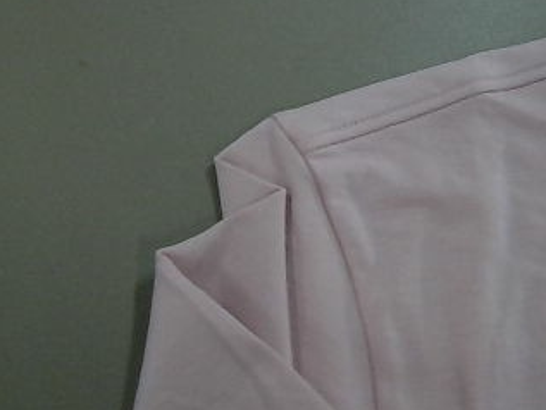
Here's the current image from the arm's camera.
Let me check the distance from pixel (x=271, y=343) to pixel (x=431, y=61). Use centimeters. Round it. About 11 cm, straight-line.
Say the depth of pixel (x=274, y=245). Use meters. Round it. Somewhere near 0.23 m.
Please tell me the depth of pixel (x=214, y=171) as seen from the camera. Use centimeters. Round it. It's 24 cm away.
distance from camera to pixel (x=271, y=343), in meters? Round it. I'd say 0.22 m.
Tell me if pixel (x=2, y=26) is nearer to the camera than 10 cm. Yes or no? no
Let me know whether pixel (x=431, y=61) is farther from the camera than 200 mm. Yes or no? yes
